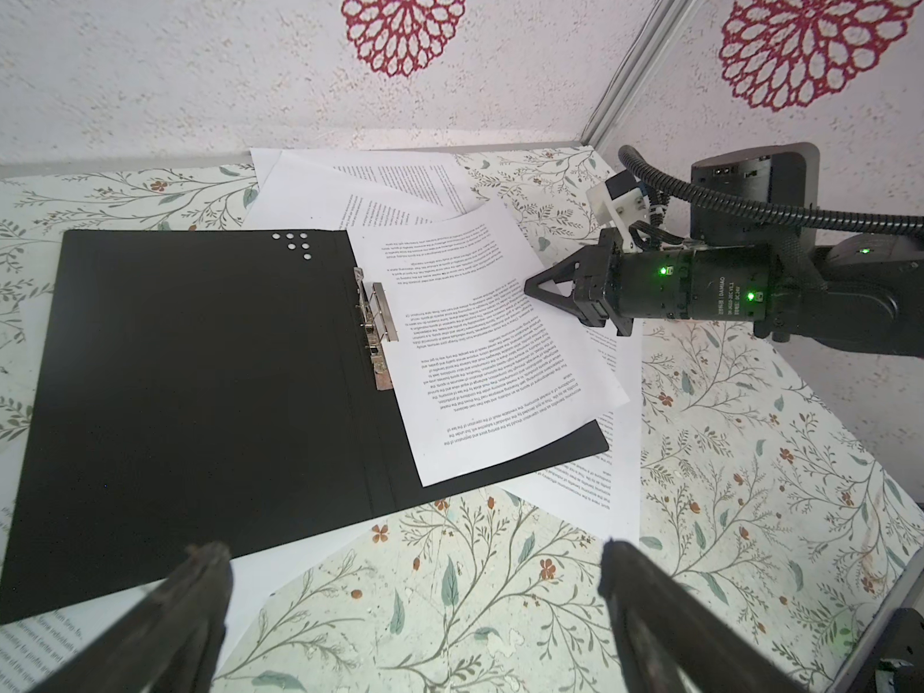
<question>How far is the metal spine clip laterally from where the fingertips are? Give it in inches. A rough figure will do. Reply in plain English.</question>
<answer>Best guess: 2 in left.</answer>
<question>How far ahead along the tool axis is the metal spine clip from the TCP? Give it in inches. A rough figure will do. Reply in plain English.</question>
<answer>Roughly 12 in.</answer>
